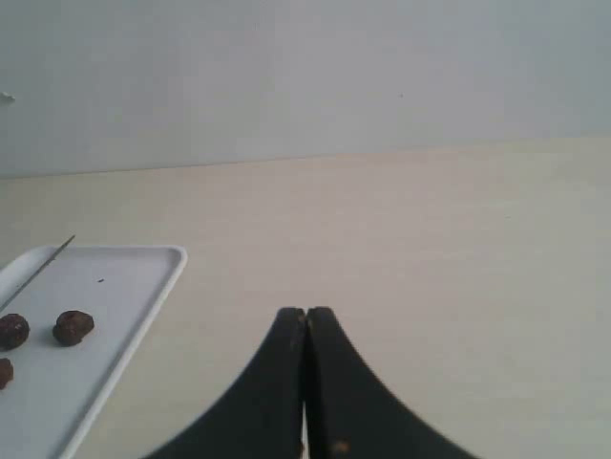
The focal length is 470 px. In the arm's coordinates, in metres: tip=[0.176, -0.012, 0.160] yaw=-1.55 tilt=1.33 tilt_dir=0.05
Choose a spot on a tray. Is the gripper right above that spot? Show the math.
Tray: at (58, 391)
Where the gripper would land: below the picture
Gap right in the picture ≈ -0.205 m
Gap up in the picture ≈ 0.138 m
Picture right, in the arm's axes = (cos(yaw), sin(yaw)) = (cos(-1.55), sin(-1.55)) = (0.021, -1.000)
Picture up, in the arm's axes = (-sin(yaw), cos(yaw)) = (1.000, 0.021)
Move = gap right × picture right + gap up × picture up = -0.205 × (0.021, -1.000) + 0.138 × (1.000, 0.021) = (0.134, 0.208) m
Target = tip + move = (0.176, -0.012) + (0.134, 0.208) = (0.310, 0.196) m
Length of the move = √(0.134² + 0.208²) = 0.247 m
Lined up (within 0.02 m)? 0.247 ≥ 0.02, so no
